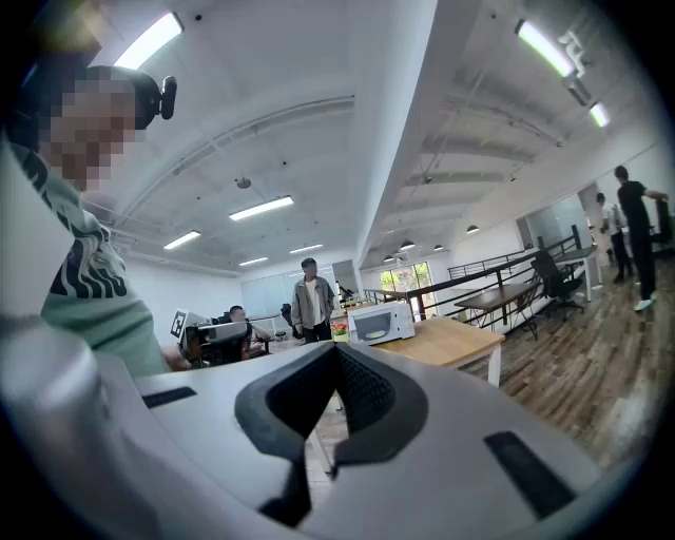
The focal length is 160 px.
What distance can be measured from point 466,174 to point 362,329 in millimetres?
5594

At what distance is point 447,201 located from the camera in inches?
191.96

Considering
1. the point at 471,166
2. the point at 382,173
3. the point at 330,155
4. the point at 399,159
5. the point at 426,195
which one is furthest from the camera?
the point at 426,195

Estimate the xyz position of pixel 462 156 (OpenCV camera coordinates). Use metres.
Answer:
(3.028, -2.753, 2.858)

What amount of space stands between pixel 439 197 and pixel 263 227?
6.070 m

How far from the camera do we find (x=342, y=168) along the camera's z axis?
2.974 meters

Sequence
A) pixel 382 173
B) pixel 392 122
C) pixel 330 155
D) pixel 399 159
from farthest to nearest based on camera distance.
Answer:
1. pixel 330 155
2. pixel 382 173
3. pixel 399 159
4. pixel 392 122

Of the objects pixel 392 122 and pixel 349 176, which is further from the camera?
pixel 349 176

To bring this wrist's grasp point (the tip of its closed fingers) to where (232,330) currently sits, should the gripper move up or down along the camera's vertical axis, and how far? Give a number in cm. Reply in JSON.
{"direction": "down", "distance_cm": 5.2}

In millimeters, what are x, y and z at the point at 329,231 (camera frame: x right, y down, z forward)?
(-378, -1439, 6114)

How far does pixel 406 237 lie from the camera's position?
21.984ft

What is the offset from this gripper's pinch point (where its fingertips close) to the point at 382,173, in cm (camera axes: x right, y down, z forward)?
(45.4, -104.1, 138.4)

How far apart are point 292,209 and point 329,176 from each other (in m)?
1.515

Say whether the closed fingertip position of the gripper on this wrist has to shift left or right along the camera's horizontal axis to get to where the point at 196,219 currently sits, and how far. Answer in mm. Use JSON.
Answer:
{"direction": "left", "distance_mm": 3602}

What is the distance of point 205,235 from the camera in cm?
402.7

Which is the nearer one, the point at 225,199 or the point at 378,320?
the point at 378,320

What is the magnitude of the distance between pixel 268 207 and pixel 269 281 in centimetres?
415.8

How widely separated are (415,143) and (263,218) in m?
4.275

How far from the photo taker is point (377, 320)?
114.4cm

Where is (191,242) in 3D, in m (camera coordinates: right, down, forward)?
(-4.595, -0.820, 3.882)

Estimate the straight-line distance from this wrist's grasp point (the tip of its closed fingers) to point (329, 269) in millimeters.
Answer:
6052

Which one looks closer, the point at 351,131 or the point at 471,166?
the point at 351,131

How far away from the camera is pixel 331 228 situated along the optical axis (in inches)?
236.18

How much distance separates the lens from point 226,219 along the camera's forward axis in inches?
144.03

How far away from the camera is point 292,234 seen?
6004 mm

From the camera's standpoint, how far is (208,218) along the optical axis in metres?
3.323

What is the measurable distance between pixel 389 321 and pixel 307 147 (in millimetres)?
2820
